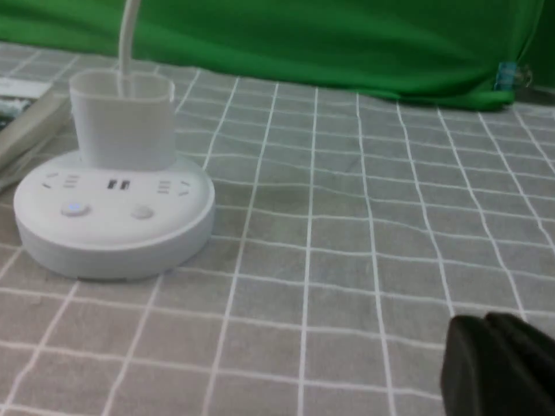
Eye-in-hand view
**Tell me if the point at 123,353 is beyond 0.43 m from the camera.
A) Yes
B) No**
B

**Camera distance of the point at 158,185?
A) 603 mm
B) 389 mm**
B

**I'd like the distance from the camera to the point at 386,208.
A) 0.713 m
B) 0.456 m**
B

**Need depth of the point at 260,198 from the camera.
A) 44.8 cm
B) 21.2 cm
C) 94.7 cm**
A

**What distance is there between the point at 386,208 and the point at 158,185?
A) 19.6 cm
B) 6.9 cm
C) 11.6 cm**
A

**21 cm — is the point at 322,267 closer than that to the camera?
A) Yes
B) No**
B

